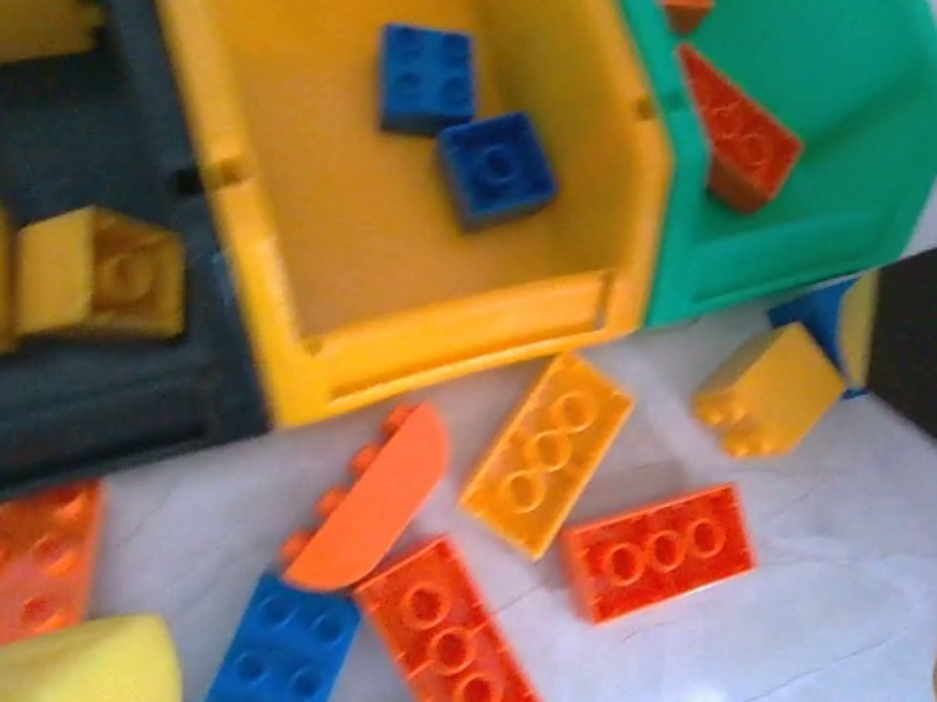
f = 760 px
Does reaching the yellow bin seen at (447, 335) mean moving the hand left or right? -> left
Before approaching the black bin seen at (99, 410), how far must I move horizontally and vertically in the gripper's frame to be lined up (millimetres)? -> left: 115 mm, down: 22 mm
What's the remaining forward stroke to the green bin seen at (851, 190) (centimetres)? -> 23.3 cm
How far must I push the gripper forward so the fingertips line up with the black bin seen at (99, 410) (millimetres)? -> 100 mm
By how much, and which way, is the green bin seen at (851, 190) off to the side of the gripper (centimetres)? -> right: 12.0 cm
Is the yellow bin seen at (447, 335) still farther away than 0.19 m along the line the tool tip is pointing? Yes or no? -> no
